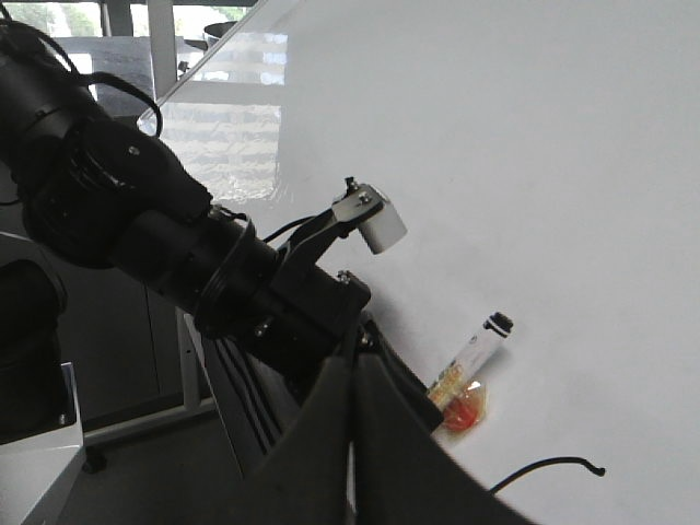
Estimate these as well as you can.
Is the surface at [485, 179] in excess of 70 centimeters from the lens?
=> no
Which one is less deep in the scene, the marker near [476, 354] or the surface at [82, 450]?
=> the marker near [476, 354]
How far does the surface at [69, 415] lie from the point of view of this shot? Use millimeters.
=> approx. 485 millimeters
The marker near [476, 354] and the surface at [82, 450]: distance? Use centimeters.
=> approx. 36.3 centimeters
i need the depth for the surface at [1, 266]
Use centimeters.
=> approx. 42.6 centimeters
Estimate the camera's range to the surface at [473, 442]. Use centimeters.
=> approx. 33.2 centimeters
